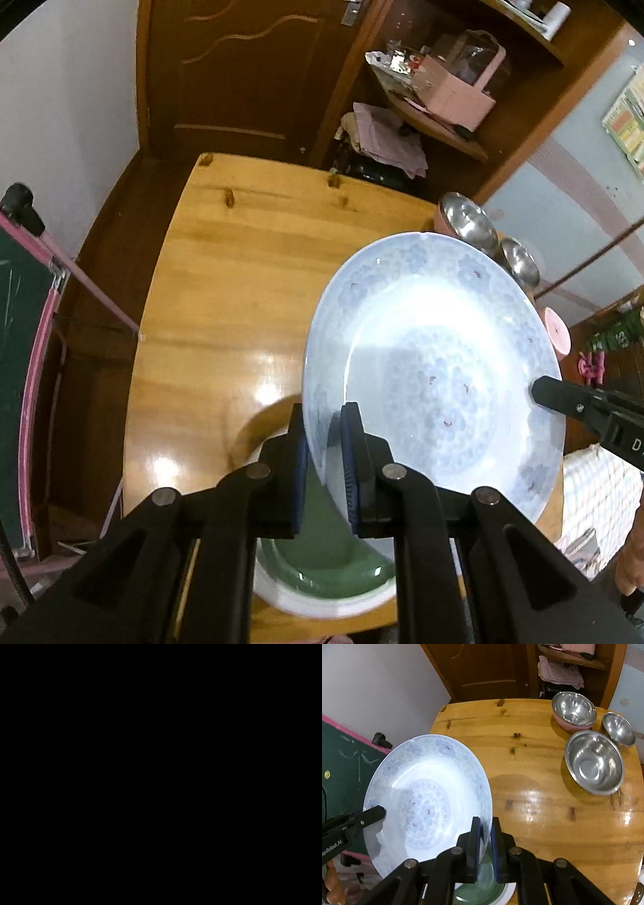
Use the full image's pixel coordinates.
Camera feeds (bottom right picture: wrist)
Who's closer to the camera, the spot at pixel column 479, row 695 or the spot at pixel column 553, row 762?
spot at pixel column 553, row 762
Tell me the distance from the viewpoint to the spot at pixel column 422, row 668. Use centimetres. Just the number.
98.1
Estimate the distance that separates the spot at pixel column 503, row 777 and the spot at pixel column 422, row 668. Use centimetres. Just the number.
127.4
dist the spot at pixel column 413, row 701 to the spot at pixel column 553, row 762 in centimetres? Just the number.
113.2
